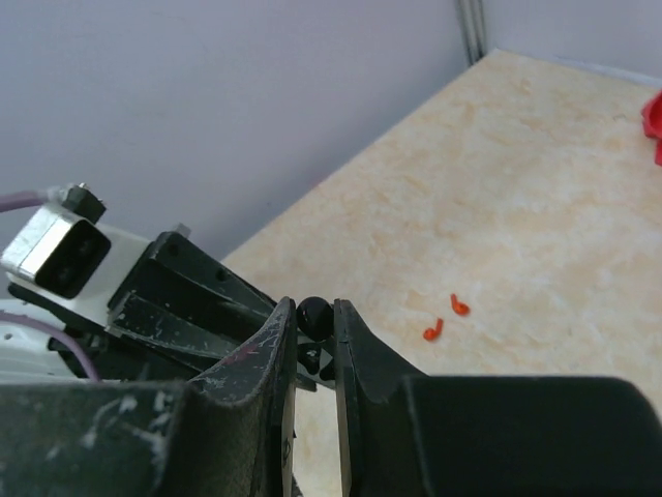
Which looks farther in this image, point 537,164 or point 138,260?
point 537,164

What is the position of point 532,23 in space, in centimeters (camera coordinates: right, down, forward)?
(34.4, -39.0, 68.4)

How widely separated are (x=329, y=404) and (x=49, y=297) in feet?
1.14

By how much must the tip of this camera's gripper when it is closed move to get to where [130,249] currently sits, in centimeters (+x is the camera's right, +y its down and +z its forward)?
(-11.7, -2.2, 9.5)

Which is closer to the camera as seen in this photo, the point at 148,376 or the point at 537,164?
the point at 148,376

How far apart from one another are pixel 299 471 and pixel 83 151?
21.22 inches

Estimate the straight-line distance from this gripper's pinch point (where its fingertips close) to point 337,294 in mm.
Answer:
443

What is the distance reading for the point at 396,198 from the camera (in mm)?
656

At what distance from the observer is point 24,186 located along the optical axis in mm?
586

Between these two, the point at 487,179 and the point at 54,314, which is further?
the point at 487,179

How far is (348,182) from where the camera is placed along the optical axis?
730 millimetres

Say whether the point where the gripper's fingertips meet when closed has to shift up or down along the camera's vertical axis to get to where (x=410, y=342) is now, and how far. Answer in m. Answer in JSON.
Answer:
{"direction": "down", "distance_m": 0.091}

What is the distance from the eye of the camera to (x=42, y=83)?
1.748 feet

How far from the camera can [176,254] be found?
24.4cm

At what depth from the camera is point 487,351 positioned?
1.486 feet

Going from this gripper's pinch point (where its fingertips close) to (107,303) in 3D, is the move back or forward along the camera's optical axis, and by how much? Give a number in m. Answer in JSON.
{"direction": "forward", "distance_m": 0.084}

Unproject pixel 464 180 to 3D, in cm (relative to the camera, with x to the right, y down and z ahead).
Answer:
(20.4, -10.8, 61.6)

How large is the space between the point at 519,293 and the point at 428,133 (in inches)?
14.09

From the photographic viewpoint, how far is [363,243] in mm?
626

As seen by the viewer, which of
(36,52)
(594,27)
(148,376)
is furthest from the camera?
(594,27)

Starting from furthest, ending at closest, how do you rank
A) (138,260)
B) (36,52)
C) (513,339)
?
1. (36,52)
2. (513,339)
3. (138,260)

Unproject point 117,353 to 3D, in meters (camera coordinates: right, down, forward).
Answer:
(-0.178, 0.085, 0.336)

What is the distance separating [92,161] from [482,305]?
595 mm

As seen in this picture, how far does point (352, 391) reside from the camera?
0.08 m

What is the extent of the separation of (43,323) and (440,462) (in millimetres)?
397

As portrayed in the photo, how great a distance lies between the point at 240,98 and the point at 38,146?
301 mm

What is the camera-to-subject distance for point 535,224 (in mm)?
522
